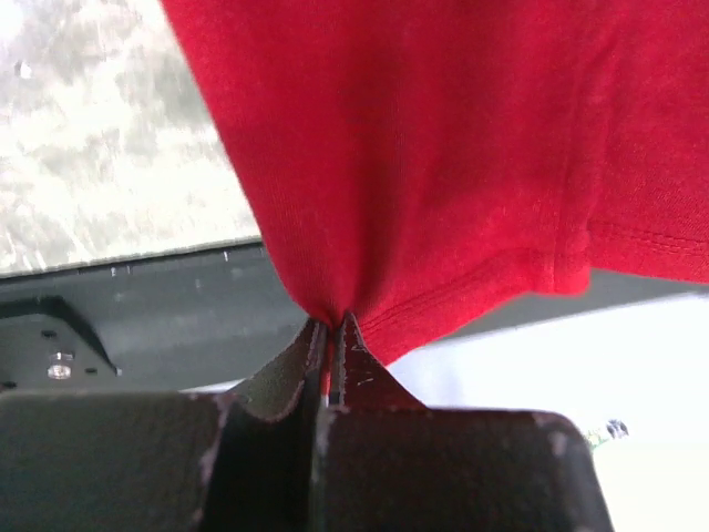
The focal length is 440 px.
[INFO] 3D distance between point (145, 113) and point (565, 255): 16.5 cm.
[INFO] further back: point (357, 339) or point (556, 68): Point (556, 68).
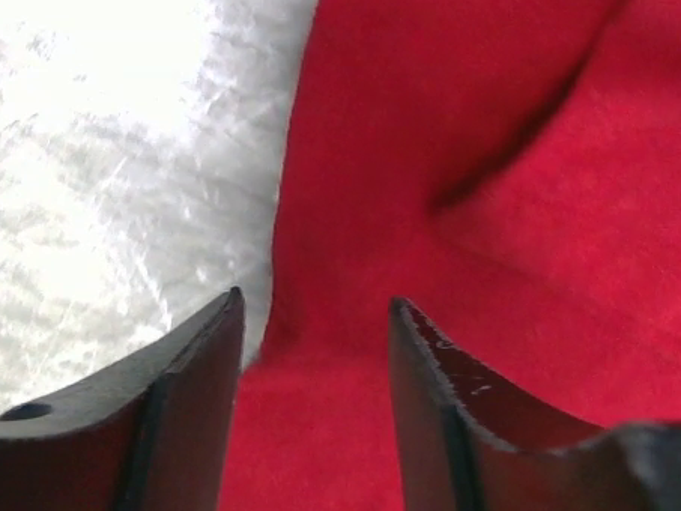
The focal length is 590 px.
[INFO] 3D distance between point (27, 343) and point (271, 484): 10.0 cm.
[INFO] further back: point (433, 123) or point (27, 343): Point (27, 343).
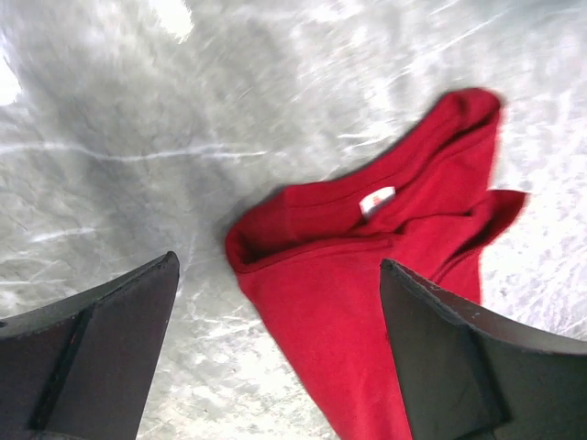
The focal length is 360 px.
[INFO] 3D distance between point (439, 255) and point (182, 313): 21.5 cm.
[INFO] further back: point (182, 313) or point (21, 417): Point (182, 313).
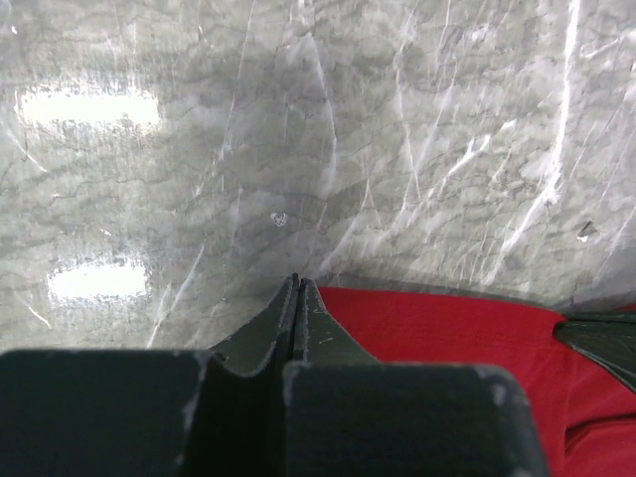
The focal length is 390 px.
[INFO] 3D distance between point (588, 355) and point (616, 293): 5.8 cm.
[INFO] further back: point (403, 179) or point (134, 27): Point (403, 179).
